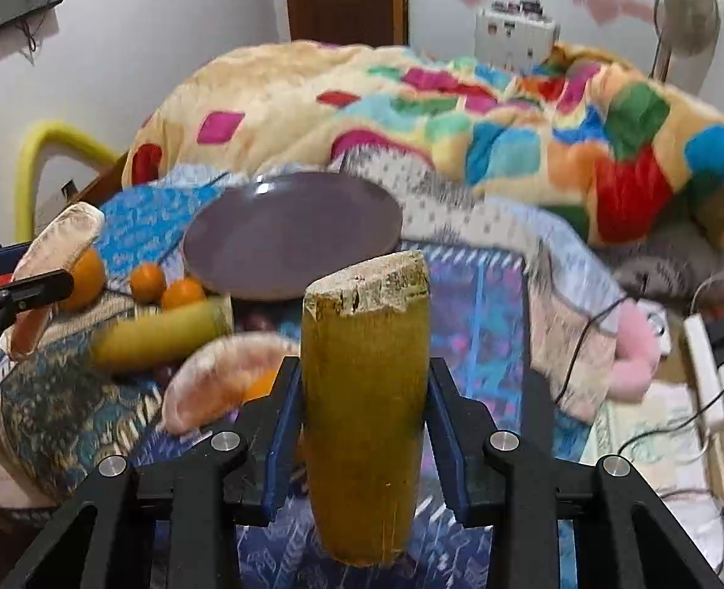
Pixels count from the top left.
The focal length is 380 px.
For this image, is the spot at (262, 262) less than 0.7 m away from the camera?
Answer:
yes
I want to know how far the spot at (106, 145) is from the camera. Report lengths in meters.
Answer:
1.228 m
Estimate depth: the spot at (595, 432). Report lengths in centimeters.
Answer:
35.3 cm
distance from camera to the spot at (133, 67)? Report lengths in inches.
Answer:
48.5 in
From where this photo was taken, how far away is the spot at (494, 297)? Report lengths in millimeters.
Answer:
274 mm
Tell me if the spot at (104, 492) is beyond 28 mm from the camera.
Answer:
yes
